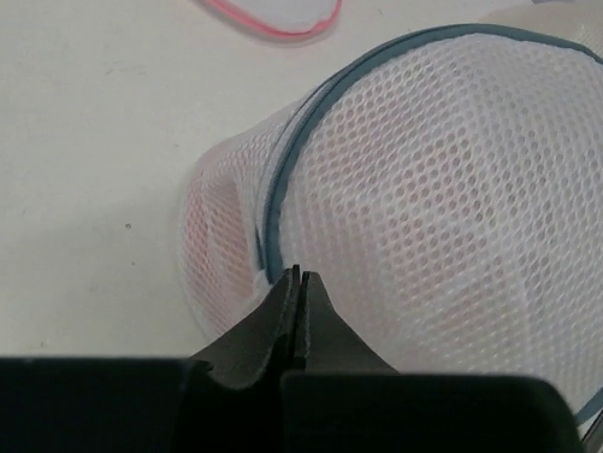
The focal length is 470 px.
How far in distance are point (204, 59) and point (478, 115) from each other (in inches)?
9.44

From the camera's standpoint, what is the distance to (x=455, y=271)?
159 mm

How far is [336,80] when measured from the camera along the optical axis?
0.558 ft

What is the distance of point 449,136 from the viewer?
163mm

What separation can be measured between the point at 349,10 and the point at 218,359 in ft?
1.410

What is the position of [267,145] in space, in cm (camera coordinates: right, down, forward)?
(-1.3, -3.1, 18.2)

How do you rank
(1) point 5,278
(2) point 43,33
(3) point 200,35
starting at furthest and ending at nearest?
1. (3) point 200,35
2. (2) point 43,33
3. (1) point 5,278

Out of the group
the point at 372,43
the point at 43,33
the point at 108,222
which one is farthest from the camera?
the point at 372,43

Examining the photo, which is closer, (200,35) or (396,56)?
(396,56)

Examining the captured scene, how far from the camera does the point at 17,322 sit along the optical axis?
0.765ft

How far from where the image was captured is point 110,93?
305 mm

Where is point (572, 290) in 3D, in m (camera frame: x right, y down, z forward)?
(0.098, 0.023, 0.165)

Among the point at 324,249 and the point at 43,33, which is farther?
the point at 43,33

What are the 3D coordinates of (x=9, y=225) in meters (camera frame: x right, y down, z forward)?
(-0.152, 0.000, 0.250)

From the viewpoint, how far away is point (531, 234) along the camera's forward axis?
16.2cm

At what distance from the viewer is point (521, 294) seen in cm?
16.1

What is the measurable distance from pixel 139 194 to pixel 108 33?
0.124m

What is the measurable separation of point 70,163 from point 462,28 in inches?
8.77

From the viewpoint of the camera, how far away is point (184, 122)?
31.8 centimetres

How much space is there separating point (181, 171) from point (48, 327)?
0.117 metres

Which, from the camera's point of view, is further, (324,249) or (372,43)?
(372,43)

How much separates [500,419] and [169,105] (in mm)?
319

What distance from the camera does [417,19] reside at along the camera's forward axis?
479mm
